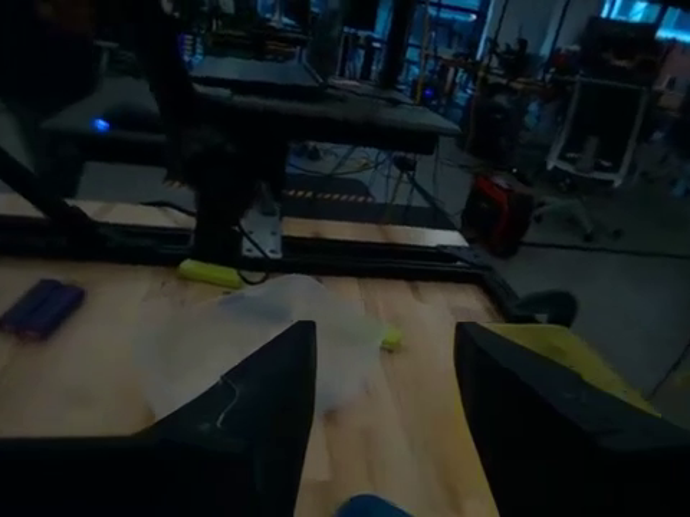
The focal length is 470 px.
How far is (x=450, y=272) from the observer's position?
0.66 meters

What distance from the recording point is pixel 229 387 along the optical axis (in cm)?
7.2

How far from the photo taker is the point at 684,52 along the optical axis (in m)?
3.79

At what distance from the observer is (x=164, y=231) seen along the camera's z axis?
0.62 m

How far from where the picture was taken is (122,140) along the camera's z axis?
2.677ft

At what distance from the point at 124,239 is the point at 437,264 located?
0.42 metres

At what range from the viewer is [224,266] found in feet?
1.91

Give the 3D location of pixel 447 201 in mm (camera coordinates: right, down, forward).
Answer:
(732, -405, 3328)

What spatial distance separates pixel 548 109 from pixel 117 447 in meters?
4.81

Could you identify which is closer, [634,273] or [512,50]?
[634,273]

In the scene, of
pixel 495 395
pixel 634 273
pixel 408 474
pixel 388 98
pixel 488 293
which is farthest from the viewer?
pixel 634 273

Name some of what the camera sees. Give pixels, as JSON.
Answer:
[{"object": "teal bin", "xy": [368, 506]}]

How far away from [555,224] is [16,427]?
11.759 ft

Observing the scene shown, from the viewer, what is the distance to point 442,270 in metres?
0.66

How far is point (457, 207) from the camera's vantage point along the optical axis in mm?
3282

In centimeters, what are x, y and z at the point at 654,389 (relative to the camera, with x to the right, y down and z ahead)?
(124.9, 53.0, 186.5)

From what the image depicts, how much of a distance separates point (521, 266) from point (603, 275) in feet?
1.76

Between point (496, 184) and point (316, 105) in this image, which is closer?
point (316, 105)
